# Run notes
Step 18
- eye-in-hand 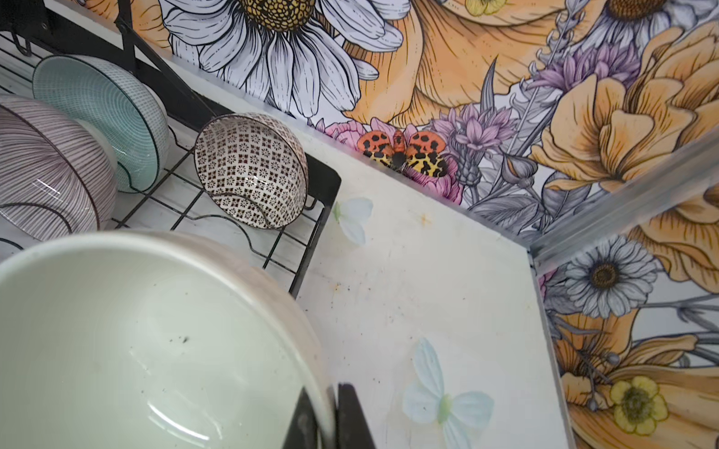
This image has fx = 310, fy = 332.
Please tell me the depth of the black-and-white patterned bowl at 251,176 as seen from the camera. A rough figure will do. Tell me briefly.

Depth: 13 inches.

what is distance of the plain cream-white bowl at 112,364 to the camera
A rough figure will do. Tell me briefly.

4 inches from the camera.

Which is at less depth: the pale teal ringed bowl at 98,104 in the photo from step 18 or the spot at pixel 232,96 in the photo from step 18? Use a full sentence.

The pale teal ringed bowl at 98,104 in the photo from step 18 is nearer the lens.

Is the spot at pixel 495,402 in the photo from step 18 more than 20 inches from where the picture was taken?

No

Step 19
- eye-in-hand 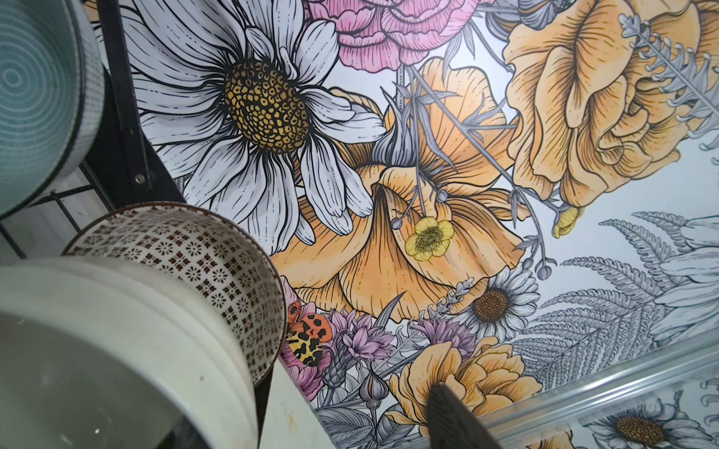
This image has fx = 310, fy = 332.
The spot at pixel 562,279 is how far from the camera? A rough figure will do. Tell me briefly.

I'd say 19 inches.

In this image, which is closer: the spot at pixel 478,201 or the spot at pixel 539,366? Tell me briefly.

the spot at pixel 478,201

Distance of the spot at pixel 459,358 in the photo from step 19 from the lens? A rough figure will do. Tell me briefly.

19 inches, roughly.

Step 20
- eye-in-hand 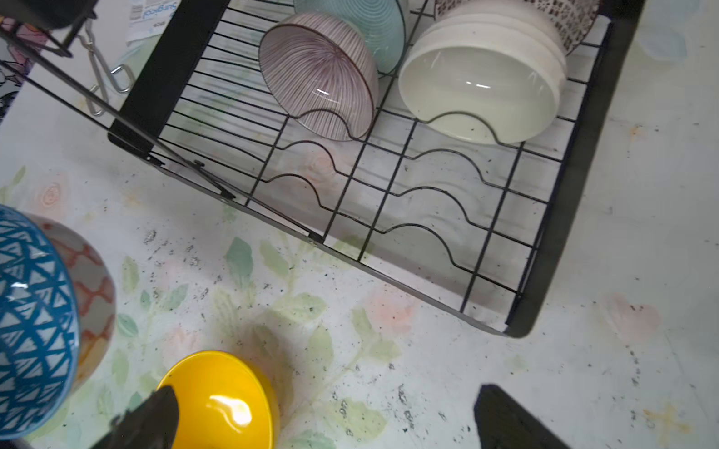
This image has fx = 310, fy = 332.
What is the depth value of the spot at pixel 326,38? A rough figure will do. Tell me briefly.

Close to 9 inches.

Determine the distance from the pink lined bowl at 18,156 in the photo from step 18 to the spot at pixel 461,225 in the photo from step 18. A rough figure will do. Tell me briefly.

21 inches

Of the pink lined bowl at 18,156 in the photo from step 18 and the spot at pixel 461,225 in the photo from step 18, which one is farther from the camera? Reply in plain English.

Probably the spot at pixel 461,225 in the photo from step 18.

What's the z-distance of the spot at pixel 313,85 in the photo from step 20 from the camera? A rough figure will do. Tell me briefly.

Its depth is about 12 inches.

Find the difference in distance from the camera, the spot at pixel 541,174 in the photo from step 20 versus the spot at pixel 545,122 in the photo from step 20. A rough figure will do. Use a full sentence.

The spot at pixel 541,174 in the photo from step 20 is farther by 2 inches.

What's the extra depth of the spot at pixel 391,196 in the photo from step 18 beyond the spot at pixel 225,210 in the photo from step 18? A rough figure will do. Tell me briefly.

My estimate is 6 inches.

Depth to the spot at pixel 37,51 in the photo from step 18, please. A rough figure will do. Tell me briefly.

12 inches.

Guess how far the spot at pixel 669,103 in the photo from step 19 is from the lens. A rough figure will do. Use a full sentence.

The camera is 16 inches from the spot at pixel 669,103 in the photo from step 19.

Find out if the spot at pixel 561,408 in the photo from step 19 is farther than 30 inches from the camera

No

